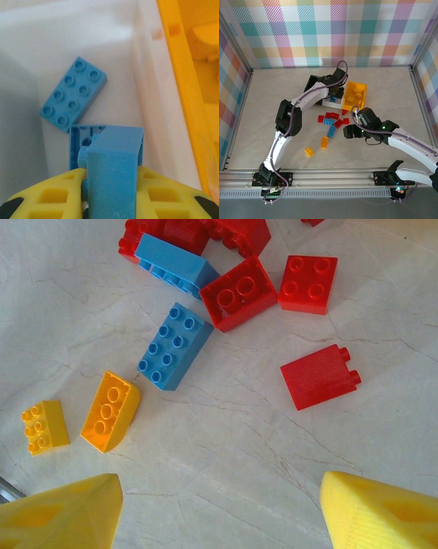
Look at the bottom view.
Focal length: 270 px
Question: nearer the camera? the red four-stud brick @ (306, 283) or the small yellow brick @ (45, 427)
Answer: That's the red four-stud brick.

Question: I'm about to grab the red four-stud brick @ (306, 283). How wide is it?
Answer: Roughly 3.2 cm.

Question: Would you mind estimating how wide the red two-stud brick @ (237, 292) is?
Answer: Close to 4.8 cm.

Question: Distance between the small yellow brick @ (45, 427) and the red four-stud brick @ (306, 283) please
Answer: roughly 26.3 cm

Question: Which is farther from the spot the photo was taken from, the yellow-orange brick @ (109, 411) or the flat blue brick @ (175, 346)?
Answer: The yellow-orange brick is the farther one.

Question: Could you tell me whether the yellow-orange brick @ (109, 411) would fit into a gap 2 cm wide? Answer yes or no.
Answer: no

